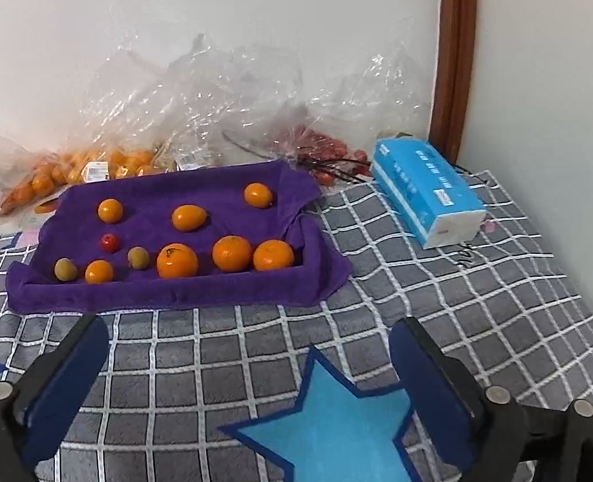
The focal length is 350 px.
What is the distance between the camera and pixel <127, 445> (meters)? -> 0.225 meters
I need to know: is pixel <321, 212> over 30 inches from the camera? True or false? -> false
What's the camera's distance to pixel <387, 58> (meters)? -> 0.500 meters
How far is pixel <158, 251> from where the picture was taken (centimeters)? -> 39.6 centimeters
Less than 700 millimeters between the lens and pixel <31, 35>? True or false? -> true
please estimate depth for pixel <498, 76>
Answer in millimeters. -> 489 millimeters
